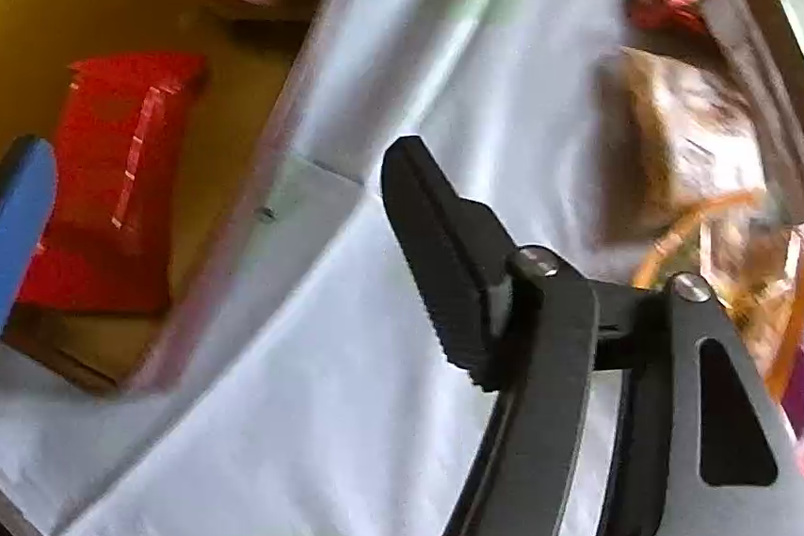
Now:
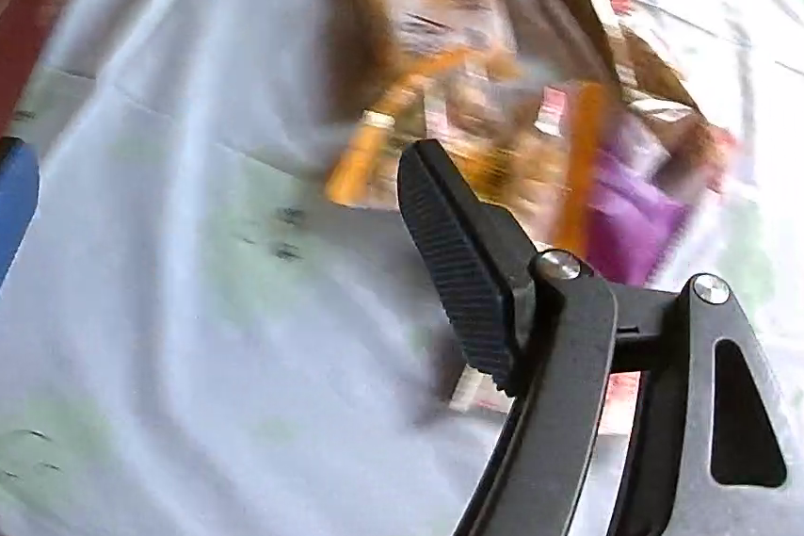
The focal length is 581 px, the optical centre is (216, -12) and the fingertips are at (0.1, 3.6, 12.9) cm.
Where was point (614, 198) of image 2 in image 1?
out of view
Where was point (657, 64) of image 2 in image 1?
out of view
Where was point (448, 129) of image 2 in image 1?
[711, 270]
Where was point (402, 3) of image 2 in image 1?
[677, 123]
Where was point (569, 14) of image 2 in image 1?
out of view
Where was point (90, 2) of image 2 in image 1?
[340, 76]
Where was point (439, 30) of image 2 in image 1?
[709, 159]
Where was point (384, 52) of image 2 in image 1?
[663, 180]
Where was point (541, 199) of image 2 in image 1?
[770, 342]
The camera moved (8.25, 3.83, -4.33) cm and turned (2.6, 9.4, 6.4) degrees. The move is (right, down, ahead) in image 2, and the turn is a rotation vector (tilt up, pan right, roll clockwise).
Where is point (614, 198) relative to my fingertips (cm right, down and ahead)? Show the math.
Match in image 1: out of view, so can't triangulate
Depth by eye ≈ 17.1 cm
Right of the camera ≈ 15.1 cm
Down from the camera ≈ 8.0 cm
From the fingertips = (right, down, depth) − fingertips = (15.1, 8.0, 17.1) − (0.1, 3.6, 12.9) = (15.0, 4.4, 4.2) cm
Between the fingers? no
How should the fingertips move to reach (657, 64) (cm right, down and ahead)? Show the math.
Match in image 1: out of view, so can't triangulate
Depth by eye ≈ 21.0 cm
Right of the camera ≈ 20.4 cm
Down from the camera ≈ 3.5 cm
From the fingertips = (right, down, depth) − fingertips = (20.4, 3.5, 21.0) − (0.1, 3.6, 12.9) = (20.3, -0.1, 8.1) cm
Between the fingers? no
